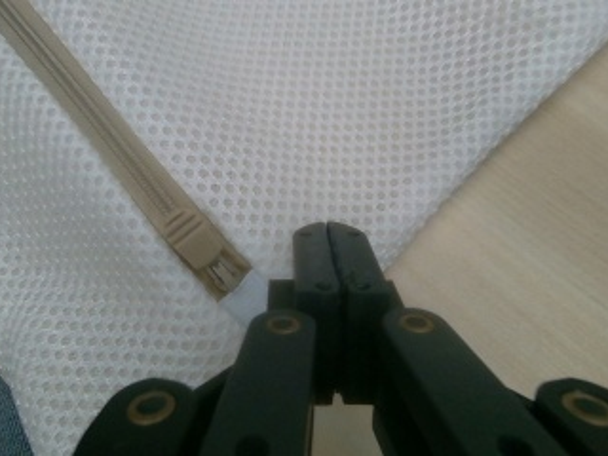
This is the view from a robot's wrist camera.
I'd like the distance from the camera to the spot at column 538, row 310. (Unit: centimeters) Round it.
13 cm
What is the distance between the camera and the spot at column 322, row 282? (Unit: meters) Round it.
0.08 m
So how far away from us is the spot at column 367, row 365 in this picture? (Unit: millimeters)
76 mm
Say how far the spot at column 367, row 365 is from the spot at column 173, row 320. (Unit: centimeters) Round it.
5 cm
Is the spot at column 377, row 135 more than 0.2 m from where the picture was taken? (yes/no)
No
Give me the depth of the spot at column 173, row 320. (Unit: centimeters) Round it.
10 cm
